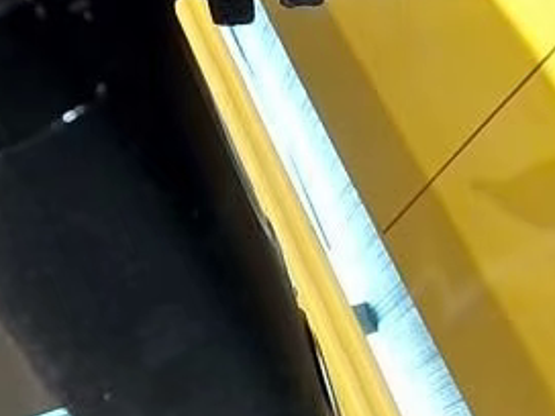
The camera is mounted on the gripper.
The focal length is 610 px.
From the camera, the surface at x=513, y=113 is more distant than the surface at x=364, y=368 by 325 millimeters.
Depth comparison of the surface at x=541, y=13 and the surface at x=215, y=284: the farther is the surface at x=541, y=13.
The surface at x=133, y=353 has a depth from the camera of 77 millimeters.
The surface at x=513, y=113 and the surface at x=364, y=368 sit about 426 millimeters from each other.
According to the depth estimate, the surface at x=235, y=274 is 79 millimeters from the camera.
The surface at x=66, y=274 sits 69 millimeters from the camera.
